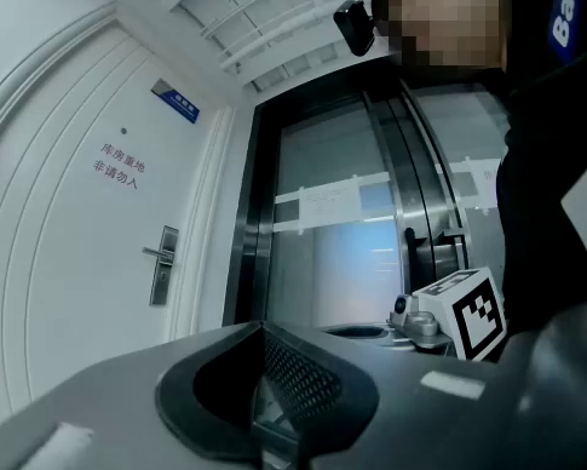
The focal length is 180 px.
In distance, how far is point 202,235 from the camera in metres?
0.781

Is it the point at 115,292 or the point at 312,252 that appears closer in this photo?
the point at 115,292

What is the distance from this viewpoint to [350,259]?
84.6 cm

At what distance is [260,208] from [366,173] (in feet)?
2.140

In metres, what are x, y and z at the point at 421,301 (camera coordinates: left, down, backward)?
(-0.139, 0.069, -0.174)

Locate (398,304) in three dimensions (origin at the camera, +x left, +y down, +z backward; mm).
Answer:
(-120, 77, -189)

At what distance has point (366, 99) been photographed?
101.5 cm

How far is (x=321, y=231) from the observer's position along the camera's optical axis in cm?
95.2

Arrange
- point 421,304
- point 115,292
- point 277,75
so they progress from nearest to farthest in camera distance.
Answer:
1. point 421,304
2. point 115,292
3. point 277,75

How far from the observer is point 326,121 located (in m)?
1.196

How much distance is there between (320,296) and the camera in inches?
33.59

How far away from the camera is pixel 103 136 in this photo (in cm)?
40.3

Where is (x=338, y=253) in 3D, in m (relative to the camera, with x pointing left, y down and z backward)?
(-0.217, 0.090, -0.880)

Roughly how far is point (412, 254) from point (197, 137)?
47.03 inches

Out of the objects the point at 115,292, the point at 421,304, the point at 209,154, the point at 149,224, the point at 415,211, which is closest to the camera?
the point at 421,304

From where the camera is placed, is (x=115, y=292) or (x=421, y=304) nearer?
(x=421, y=304)

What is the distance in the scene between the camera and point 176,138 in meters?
0.719

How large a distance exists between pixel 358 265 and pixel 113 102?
128.3 centimetres

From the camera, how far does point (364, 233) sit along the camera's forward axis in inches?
33.68

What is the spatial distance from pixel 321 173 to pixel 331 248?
461 millimetres

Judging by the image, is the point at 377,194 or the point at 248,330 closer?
the point at 248,330

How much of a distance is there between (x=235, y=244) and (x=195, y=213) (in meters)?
0.292

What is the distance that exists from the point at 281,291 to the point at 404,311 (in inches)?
31.96
